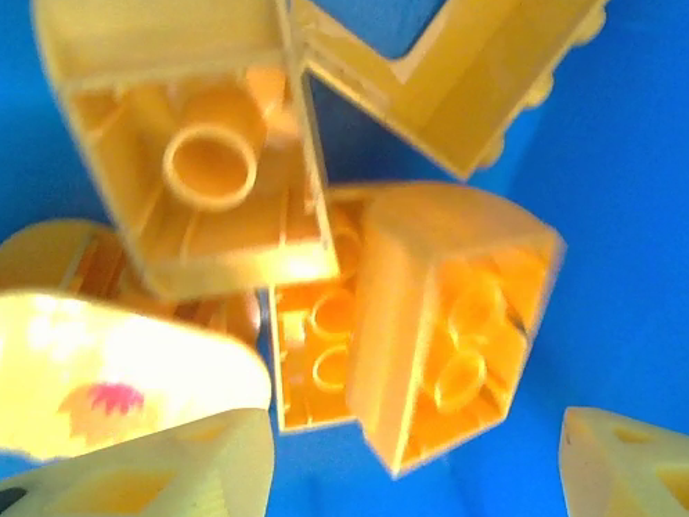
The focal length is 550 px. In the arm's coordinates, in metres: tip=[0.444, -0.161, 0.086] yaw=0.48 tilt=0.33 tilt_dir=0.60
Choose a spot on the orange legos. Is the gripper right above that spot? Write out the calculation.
Orange legos: pixel (436, 331)
Going straight down, the gripper lands at: (393, 390)
Error right in the picture ≈ 0.008 m
Error up in the picture ≈ 0.011 m
Picture right, in the arm's axes = (cos(yaw), sin(yaw)) = (cos(0.48), sin(0.48)) = (0.887, 0.462)
Picture up, in the arm's axes = (-sin(yaw), cos(yaw)) = (-0.462, 0.887)
Move = error right * picture right + error up * picture up = 0.008 * (0.887, 0.462) + 0.011 * (-0.462, 0.887) = (0.002, 0.013) m
Target = tip + move = (0.444, -0.161) + (0.002, 0.013) = (0.446, -0.148) m
Distance to move = sqrt(0.002^2 + 0.013^2) = 0.013 m
Lined up (within 0.02 m)? 0.013 < 0.02, so yes
